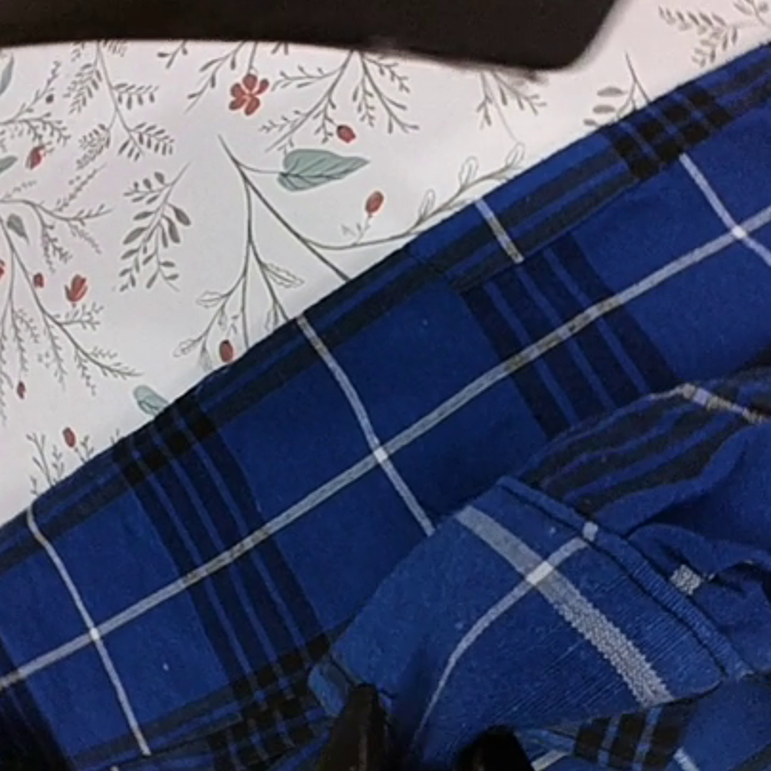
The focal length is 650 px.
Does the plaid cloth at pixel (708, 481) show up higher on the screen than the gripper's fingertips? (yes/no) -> Yes
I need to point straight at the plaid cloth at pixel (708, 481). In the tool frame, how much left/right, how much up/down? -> 4.5 cm to the right, 3.2 cm up
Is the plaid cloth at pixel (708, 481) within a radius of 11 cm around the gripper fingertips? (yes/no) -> Yes
